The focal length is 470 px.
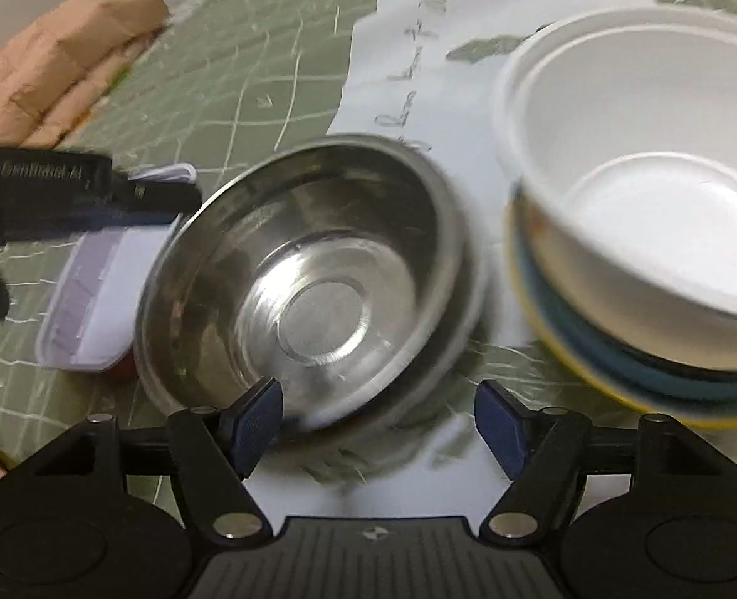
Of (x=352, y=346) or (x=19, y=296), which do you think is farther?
(x=19, y=296)

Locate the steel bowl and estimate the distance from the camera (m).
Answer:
(320,294), 0.254 m

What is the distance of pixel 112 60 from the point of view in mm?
739

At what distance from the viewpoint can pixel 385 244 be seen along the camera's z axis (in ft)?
0.82

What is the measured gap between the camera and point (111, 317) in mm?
321

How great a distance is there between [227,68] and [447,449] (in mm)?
522

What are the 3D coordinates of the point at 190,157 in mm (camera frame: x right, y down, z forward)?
(-162, -127, 391)

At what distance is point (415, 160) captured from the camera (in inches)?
8.65

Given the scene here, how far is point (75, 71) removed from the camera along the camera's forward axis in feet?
2.23

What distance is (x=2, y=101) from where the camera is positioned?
23.27 inches

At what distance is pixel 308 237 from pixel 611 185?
0.17 meters

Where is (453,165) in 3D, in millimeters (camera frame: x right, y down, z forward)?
(54, -84, 285)

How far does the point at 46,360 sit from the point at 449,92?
364 millimetres

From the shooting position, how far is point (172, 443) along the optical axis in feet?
0.27

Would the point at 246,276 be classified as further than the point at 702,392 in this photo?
Yes

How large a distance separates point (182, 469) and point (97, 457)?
0.053 feet

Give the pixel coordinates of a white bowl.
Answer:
(685, 206)

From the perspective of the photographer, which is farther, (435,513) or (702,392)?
(435,513)

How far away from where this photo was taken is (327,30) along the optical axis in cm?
45.6
